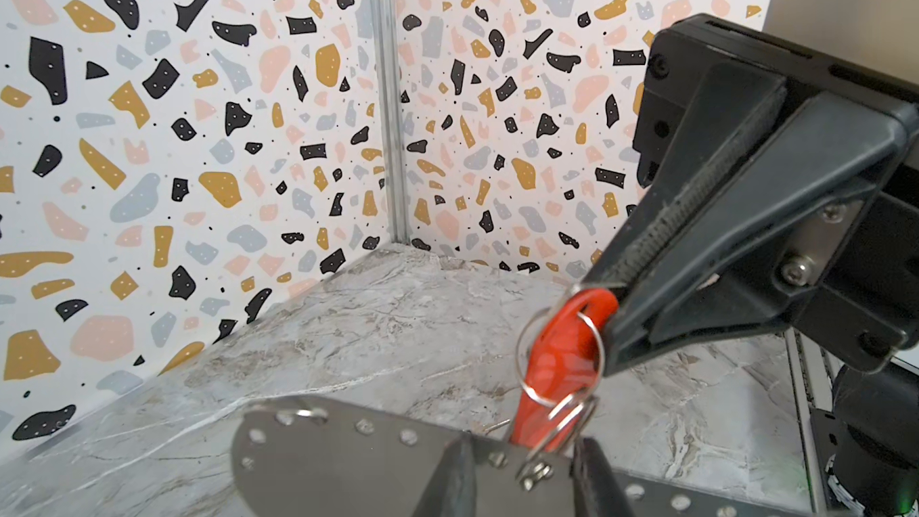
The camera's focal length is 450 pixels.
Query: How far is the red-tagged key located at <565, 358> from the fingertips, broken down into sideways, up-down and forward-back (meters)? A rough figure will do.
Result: 0.01 m to the right, 0.02 m up, 0.01 m forward
